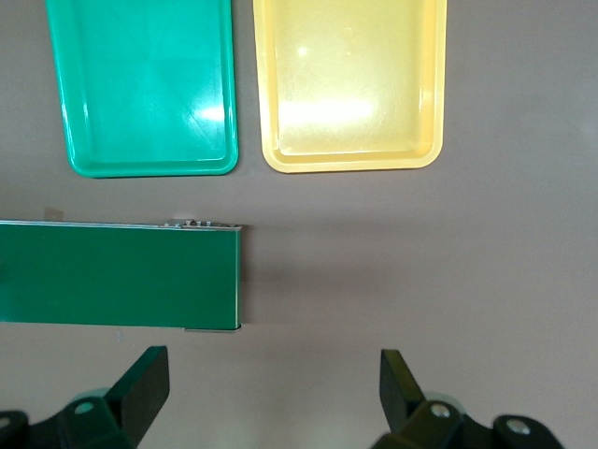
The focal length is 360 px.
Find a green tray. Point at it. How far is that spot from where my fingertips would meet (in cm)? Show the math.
Where the fingertips would meet: at (277, 357), depth ≈ 16.4 cm
Green tray: at (144, 65), depth ≈ 53.1 cm
Ahead = object depth - fingertip depth = 53.1 - 16.4 = 36.7 cm
Right of the fingertips ≈ -22.2 cm
Down from the fingertips ≈ -29.6 cm
Distance = √(ahead² + right² + down²) = √(36.7² + (-22.2)² + (-29.6)²) = 52.1 cm
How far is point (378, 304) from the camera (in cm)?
60.1
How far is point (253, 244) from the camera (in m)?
0.58
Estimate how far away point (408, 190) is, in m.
0.57
